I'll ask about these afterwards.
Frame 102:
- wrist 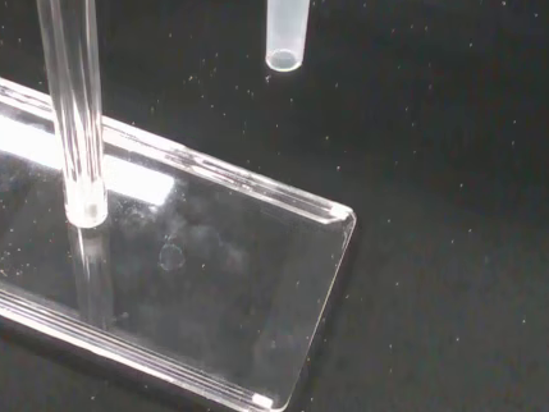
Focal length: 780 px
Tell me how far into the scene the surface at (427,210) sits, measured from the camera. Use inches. Approximately 13.3 inches
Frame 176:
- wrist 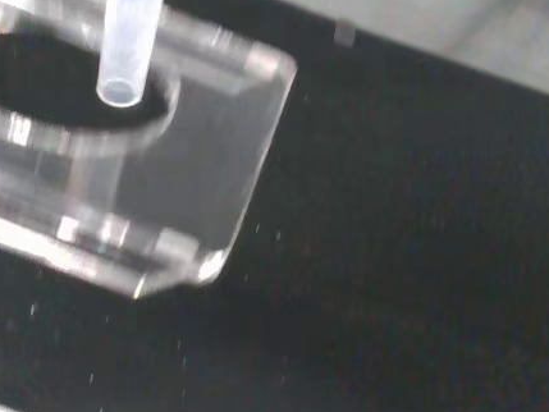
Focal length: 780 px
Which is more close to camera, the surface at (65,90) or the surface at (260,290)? The surface at (260,290)
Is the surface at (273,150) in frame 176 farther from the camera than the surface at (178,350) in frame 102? Yes
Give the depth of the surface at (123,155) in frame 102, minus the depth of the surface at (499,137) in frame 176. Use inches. -11.0 inches
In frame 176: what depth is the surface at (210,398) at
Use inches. Approximately 13.2 inches
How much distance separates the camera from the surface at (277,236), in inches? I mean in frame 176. Approximately 17.1 inches
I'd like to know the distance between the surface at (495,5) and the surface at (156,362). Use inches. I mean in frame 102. Approximately 10.8 inches
